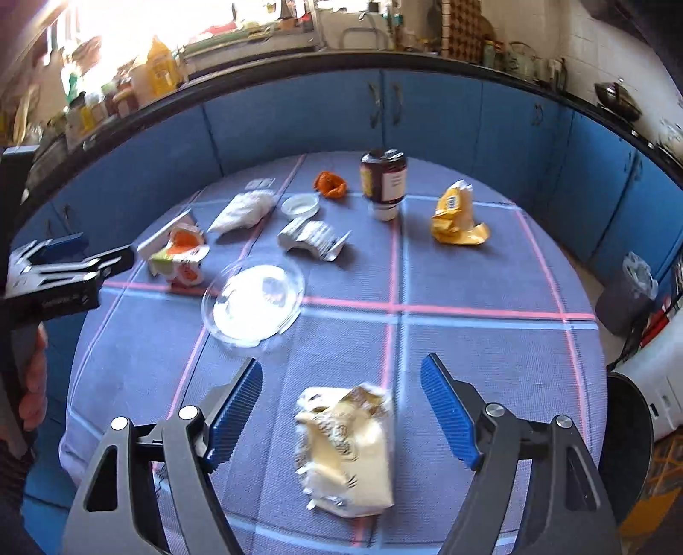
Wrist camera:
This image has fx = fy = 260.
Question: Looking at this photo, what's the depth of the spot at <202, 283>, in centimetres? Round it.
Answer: 21 cm

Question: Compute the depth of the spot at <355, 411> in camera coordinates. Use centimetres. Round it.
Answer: 11 cm

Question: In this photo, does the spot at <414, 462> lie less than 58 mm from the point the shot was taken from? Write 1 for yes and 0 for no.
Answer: 0

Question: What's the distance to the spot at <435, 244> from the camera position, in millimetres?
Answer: 219 mm

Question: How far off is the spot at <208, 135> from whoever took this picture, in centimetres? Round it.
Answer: 38 cm

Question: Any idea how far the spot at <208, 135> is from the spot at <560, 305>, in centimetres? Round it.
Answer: 57 cm

